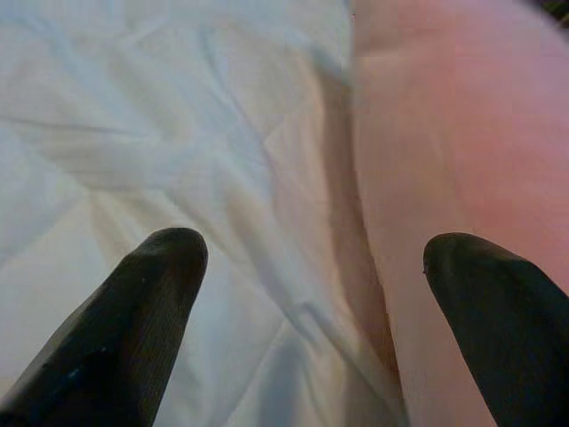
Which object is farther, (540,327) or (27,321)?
(27,321)

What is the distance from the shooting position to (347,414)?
0.206m

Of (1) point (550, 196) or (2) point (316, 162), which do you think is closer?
(1) point (550, 196)

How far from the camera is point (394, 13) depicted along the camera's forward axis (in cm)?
26.9

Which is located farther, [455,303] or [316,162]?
[316,162]

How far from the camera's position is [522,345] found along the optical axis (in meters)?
0.065

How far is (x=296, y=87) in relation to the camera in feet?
1.078

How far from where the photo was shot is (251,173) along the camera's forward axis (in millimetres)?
239

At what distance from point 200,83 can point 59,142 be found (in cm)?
11.2

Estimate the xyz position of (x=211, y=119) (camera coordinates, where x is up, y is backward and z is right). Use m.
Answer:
(0.065, -0.249, -0.053)

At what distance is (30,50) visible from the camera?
0.212 meters

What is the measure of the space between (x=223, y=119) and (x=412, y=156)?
0.434 ft

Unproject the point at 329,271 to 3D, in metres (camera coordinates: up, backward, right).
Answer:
(-0.039, -0.238, 0.028)

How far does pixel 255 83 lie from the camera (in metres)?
0.299

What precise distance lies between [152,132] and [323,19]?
13.01 inches

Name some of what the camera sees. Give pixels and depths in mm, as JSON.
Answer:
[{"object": "pillow", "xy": [453, 150], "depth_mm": 190}]

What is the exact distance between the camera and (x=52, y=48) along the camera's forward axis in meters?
0.220

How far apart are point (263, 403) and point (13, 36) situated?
0.258 m
